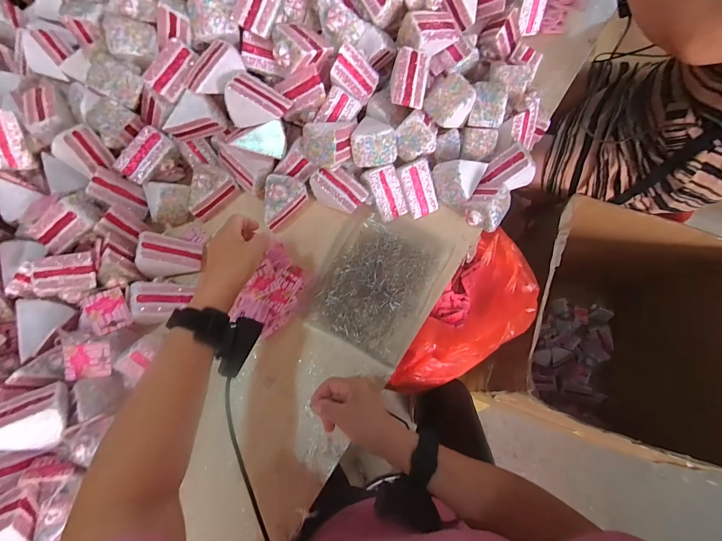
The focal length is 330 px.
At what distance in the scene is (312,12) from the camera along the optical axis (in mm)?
539

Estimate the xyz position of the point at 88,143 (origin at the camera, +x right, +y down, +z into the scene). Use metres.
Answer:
(-0.443, -0.206, 0.532)

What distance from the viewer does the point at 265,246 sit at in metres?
0.434

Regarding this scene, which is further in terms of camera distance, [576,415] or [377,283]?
[576,415]

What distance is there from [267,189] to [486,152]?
389mm

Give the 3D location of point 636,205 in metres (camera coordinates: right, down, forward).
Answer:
(0.796, -0.188, 0.948)

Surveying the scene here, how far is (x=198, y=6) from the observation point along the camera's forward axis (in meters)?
0.488

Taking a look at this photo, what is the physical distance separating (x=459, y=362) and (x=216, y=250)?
0.496 metres

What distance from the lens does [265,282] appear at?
519 mm

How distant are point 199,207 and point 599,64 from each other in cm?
119.2

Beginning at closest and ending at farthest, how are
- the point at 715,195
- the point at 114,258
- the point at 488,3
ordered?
the point at 114,258 → the point at 488,3 → the point at 715,195

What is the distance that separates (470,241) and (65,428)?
652mm

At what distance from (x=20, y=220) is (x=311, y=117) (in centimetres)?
50.4

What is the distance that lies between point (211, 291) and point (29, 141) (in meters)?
0.482

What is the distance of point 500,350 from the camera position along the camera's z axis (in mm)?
962

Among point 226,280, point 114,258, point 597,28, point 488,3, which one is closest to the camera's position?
point 226,280

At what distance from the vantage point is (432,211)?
58.0 cm

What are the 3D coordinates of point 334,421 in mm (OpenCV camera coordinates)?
(-35, 198, 428)

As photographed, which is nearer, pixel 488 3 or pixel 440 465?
pixel 440 465

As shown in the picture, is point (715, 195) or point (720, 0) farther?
point (715, 195)

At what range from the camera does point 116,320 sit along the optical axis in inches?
18.87

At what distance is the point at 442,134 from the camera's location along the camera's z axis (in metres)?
0.562

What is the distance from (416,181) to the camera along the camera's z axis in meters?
0.551
